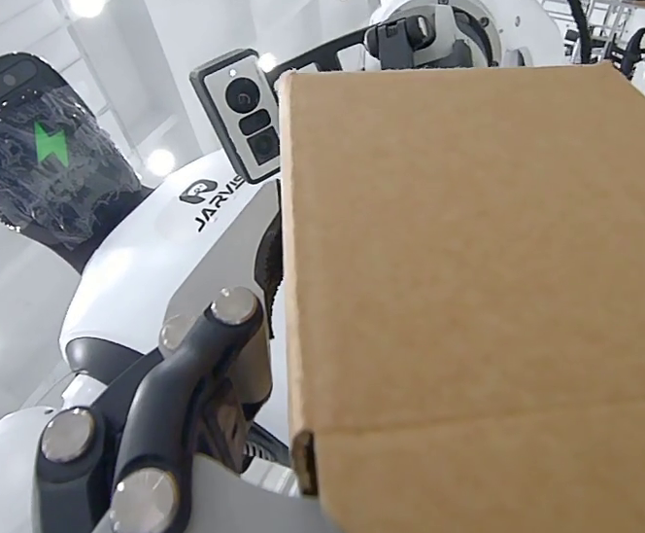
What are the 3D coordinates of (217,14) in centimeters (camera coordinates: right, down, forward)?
(-114.7, -260.6, 456.3)

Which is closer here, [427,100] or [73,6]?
[427,100]

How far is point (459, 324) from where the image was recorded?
0.072 m

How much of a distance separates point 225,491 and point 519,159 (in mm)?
78

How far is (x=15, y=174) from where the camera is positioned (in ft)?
1.555

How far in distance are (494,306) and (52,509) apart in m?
0.072

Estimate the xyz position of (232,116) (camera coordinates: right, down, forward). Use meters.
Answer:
(-0.049, -0.078, 0.238)

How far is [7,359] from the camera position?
454.9cm

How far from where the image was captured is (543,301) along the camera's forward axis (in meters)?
0.074

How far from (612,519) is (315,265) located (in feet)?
0.168

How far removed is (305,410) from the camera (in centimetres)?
6.6

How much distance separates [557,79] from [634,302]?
6.2 centimetres

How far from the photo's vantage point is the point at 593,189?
0.286ft

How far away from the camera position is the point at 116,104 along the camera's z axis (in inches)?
170.88

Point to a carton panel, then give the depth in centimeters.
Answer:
(555,325), 7.2 centimeters

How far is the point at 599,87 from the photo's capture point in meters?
0.105

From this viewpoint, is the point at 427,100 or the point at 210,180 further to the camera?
the point at 210,180

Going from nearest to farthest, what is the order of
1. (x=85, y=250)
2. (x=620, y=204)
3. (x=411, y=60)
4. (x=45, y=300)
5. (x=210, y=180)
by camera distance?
(x=620, y=204)
(x=411, y=60)
(x=210, y=180)
(x=85, y=250)
(x=45, y=300)
